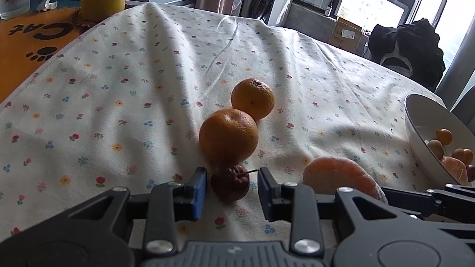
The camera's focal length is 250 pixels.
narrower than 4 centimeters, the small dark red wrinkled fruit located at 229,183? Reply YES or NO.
YES

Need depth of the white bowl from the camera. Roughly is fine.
The white bowl sits 30 centimeters from the camera.

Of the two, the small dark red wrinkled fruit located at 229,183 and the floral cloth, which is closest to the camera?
Looking at the small dark red wrinkled fruit located at 229,183 and the floral cloth, what sits nearer the lens is the small dark red wrinkled fruit.

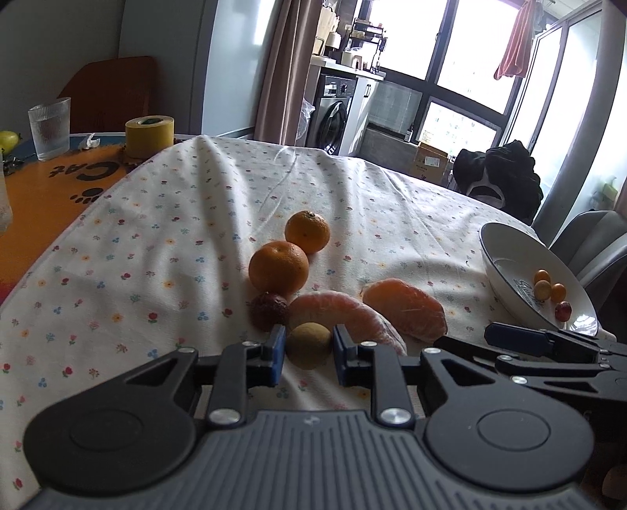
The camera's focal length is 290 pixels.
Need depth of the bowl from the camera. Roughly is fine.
The bowl sits 33 centimeters from the camera.

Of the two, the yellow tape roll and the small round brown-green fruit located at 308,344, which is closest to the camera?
Looking at the yellow tape roll and the small round brown-green fruit located at 308,344, what sits nearer the lens is the small round brown-green fruit.

